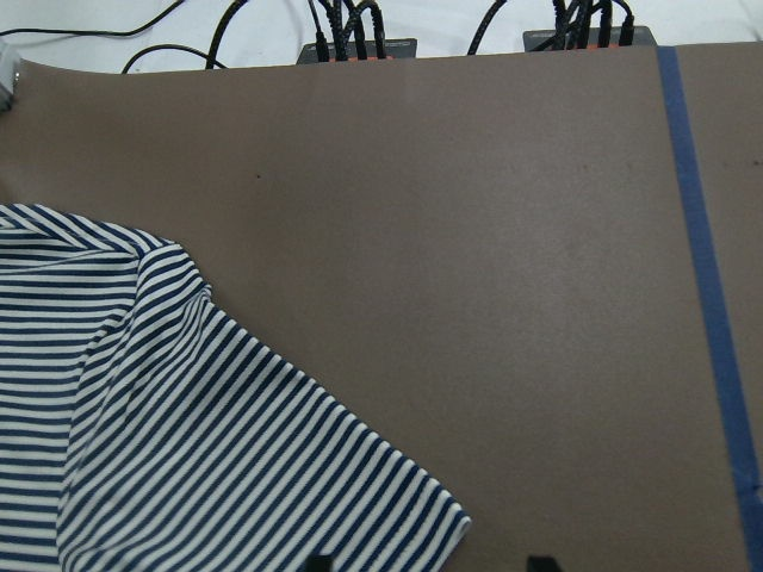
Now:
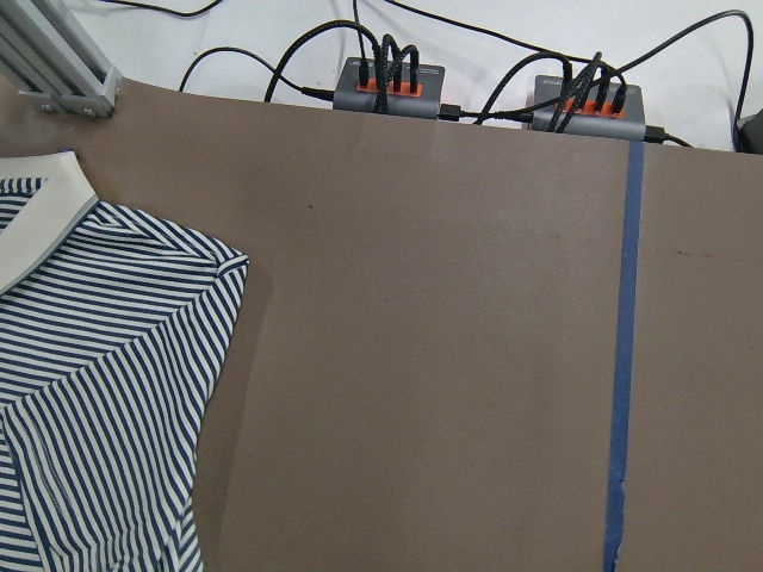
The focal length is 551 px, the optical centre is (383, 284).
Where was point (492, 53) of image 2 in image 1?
[468, 21]
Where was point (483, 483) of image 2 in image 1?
[540, 515]
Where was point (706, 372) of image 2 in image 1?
out of view
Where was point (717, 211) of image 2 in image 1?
out of view
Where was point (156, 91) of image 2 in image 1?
[65, 73]
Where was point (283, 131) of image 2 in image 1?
[220, 97]
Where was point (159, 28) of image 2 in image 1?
[97, 50]
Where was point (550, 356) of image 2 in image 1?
[606, 319]
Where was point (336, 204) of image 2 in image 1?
[291, 168]
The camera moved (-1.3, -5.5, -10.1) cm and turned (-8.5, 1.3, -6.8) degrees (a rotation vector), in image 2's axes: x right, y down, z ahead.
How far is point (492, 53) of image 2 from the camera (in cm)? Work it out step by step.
Match in image 1: (468, 21)
Lens distortion: small
With the camera's turn undone = (468, 21) rotated by (8.5, -1.3, 6.8) degrees = (500, -74)
Parallax in y = -74 - 53 = -127 px
Pixels from centre = -74 - 284 = -358 px
Depth = (focal length * move down - pixels from centre * move ahead) / parallax = (551 * (-5.5) - (-358) * (-10.1)) / (-127) = (-3030.5 - 3615.8) / (-127) = -6646.3 / (-127) = 52.3 cm
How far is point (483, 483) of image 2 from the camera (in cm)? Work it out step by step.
Match in image 1: (540, 515)
Lens distortion: small
With the camera's turn undone = (540, 515) rotated by (8.5, -1.3, 6.8) degrees = (497, 438)
Parallax in y = 438 - 483 = -45 px
Pixels from centre = 438 - 284 = 154 px
Depth = (focal length * move down - pixels from centre * move ahead) / parallax = (551 * (-5.5) - 154 * (-10.1)) / (-45) = (-3030.5 - (-1555.4)) / (-45) = -1475.1 / (-45) = 32.8 cm
